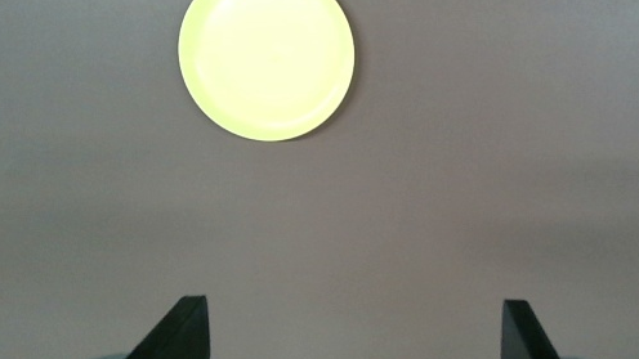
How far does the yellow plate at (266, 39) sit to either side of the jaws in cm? 12.2 centimeters to the left
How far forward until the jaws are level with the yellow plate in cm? 38.5 centimeters
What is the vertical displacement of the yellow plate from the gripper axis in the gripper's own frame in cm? 11.4 centimeters up
